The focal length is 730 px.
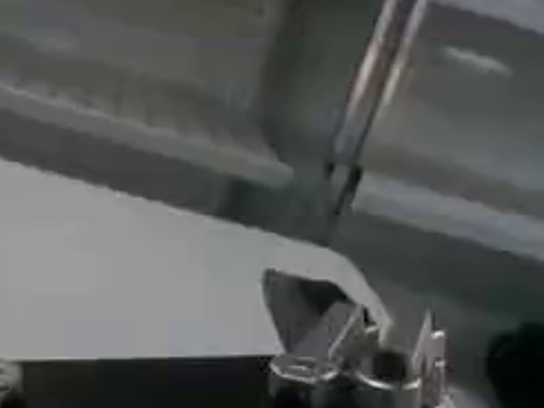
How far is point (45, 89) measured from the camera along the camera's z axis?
116.5 cm

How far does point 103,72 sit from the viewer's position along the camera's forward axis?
143.4 cm

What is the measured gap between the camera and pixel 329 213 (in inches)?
46.64

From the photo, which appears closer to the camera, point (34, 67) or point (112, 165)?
point (34, 67)

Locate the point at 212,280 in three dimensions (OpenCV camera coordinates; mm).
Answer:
(-47, 57, 557)

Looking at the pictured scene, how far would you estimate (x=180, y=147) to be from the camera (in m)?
1.195

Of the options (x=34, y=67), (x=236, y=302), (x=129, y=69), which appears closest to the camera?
(x=236, y=302)

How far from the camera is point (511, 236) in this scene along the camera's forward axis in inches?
55.66

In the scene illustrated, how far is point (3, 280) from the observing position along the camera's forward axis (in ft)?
1.424

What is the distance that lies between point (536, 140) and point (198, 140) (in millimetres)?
881

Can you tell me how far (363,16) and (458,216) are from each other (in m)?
0.411

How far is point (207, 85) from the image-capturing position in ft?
5.097

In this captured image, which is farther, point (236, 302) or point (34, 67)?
point (34, 67)

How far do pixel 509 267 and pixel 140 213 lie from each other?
134.3 cm

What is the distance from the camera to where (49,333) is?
0.406 metres

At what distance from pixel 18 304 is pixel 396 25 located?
32.29 inches

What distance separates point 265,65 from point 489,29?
1.554 ft

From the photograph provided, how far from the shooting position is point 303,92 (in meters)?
1.501

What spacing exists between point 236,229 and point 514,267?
126.5 cm

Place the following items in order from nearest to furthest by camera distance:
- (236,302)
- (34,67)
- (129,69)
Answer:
(236,302)
(34,67)
(129,69)

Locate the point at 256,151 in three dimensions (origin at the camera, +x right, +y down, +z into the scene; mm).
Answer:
(-32, -93, 1312)

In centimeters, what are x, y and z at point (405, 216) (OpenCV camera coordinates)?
(21.7, 1.7, 132.5)
